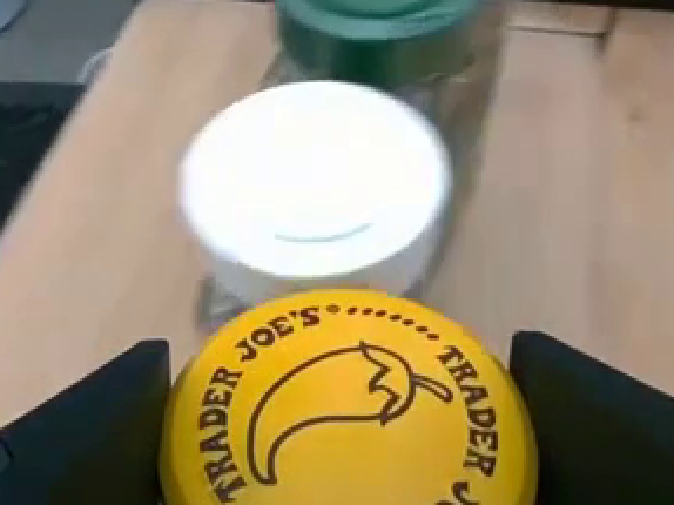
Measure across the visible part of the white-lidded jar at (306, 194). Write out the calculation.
Physical span ≈ 4.6 cm
Edges: (181, 214), (453, 172)
Span in the image = √((453 - 181)² + (214 - 172)²) = 275 px
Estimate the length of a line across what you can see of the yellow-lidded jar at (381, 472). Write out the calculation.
Physical span ≈ 4.5 cm
Edges: (160, 472), (536, 472)
Span in the image = 536 - 160 = 376 px
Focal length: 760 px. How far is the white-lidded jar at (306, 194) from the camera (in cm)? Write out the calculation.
Depth = focal length · physical span / span in the image = 760 · 4.6 / 275 = 12.7 cm
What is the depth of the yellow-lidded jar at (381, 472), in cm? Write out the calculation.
Depth = focal length · physical span / span in the image = 760 · 4.5 / 376 = 9.1 cm
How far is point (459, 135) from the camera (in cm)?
19.4
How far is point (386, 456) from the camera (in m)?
0.091
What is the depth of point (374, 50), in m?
0.153
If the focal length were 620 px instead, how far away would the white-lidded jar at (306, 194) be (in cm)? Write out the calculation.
Depth = focal length · physical span / span in the image = 620 · 4.6 / 275 = 10.4 cm
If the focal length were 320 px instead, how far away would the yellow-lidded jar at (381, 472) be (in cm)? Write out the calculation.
Depth = focal length · physical span / span in the image = 320 · 4.5 / 376 = 3.8 cm
